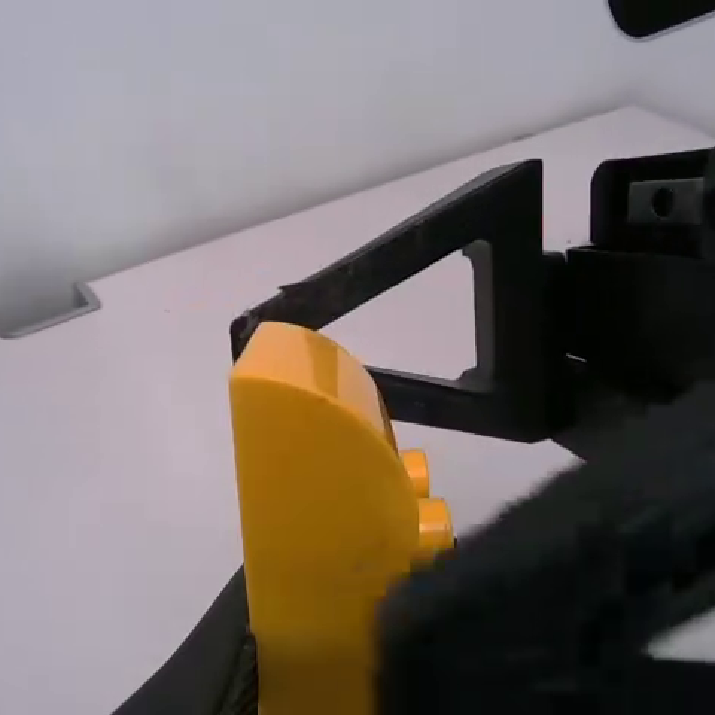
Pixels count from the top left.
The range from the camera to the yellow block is 2.5 inches.
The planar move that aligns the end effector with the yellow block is 0.2 inches to the left and 1.2 inches up.
